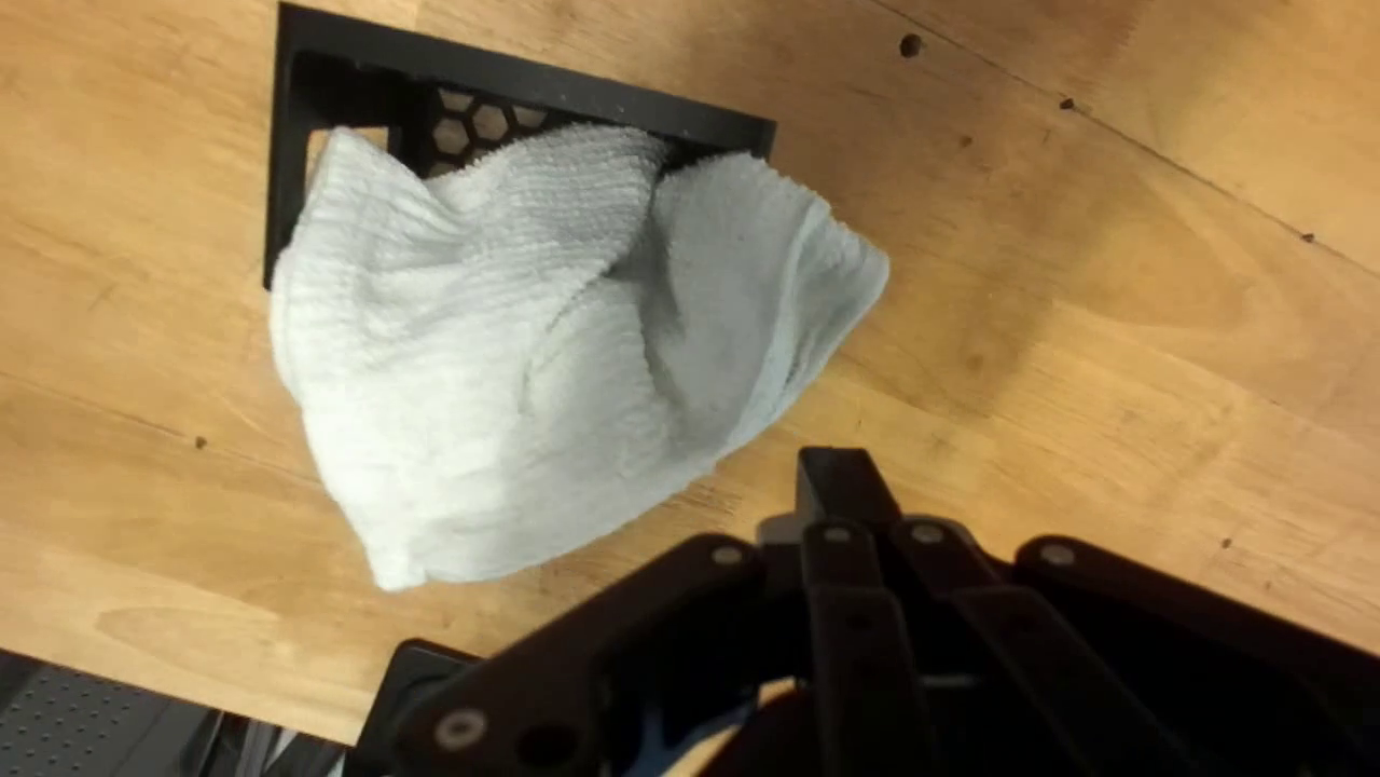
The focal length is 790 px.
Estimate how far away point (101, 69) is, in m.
0.320
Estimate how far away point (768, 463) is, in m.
0.402
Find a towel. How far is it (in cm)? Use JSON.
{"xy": [557, 314], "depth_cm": 21.9}
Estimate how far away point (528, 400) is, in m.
0.220
